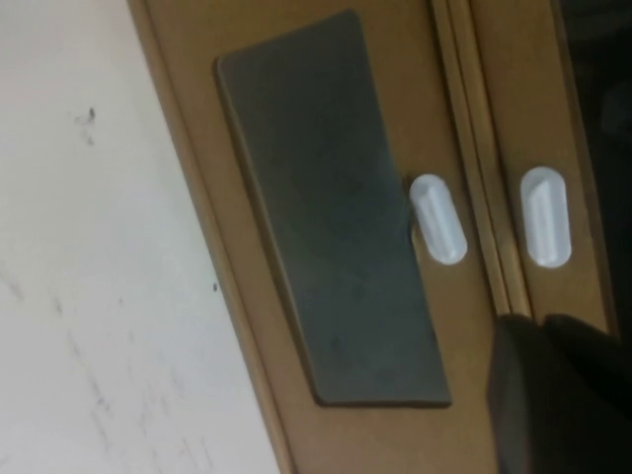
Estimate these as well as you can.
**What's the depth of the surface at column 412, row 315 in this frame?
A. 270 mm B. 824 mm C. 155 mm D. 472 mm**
A. 270 mm

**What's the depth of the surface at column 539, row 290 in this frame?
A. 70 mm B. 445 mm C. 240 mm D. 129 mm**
C. 240 mm

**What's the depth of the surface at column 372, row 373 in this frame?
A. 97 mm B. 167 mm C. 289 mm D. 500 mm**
C. 289 mm

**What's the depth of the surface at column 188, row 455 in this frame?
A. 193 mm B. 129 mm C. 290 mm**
C. 290 mm

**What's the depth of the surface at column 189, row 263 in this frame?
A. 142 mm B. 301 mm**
B. 301 mm

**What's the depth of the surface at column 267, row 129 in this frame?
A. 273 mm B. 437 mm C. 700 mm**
A. 273 mm

